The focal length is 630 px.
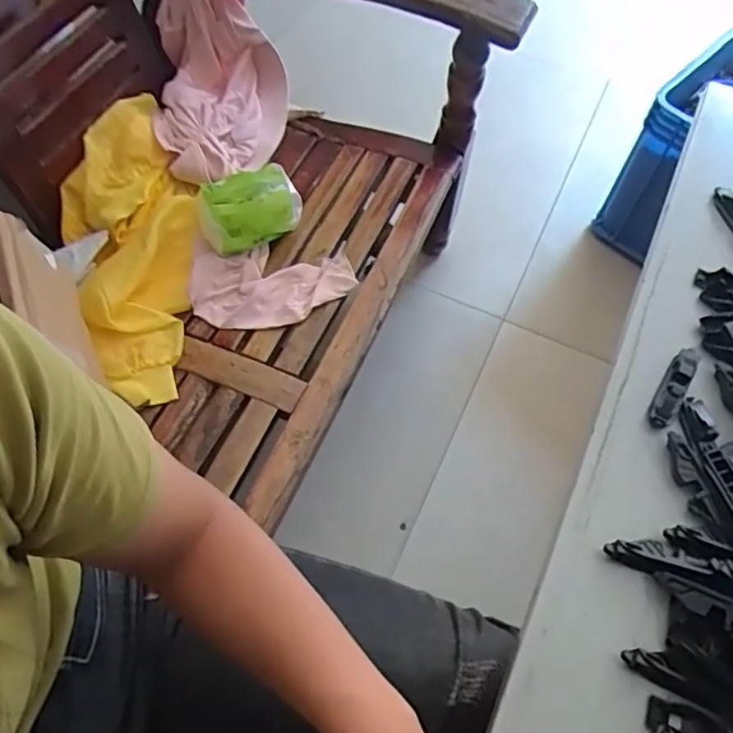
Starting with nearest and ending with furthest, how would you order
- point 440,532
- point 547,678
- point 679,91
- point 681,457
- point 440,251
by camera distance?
point 547,678
point 681,457
point 440,532
point 679,91
point 440,251

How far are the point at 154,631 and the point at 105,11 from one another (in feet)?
3.06

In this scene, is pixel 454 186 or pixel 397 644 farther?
pixel 454 186

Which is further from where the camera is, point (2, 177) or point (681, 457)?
point (2, 177)

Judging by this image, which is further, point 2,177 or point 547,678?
point 2,177

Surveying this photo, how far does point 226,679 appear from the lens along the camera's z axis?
0.51m

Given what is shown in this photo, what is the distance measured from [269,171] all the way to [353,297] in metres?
0.23

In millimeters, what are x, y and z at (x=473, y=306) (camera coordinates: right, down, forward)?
(224, -124, 1313)

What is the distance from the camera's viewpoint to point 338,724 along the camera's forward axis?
351 millimetres

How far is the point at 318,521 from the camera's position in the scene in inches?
41.15

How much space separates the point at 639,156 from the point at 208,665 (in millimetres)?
1125

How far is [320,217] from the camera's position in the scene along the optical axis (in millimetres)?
969

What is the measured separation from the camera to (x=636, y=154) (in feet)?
3.88

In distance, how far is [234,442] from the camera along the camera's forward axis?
0.75 m

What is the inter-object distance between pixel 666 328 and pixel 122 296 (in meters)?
0.66

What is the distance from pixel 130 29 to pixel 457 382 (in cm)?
83.2

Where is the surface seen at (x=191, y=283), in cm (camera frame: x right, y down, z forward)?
(-25.0, -11.8, 90.0)

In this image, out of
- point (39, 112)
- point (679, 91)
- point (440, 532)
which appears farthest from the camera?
point (679, 91)

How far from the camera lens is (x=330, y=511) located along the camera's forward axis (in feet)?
3.46

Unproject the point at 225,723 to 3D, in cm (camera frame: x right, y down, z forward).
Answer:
(-11.5, 29.1, 51.3)

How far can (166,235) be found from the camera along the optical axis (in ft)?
3.01

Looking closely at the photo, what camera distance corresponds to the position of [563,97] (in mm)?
1600

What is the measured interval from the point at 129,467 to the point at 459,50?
86.1cm
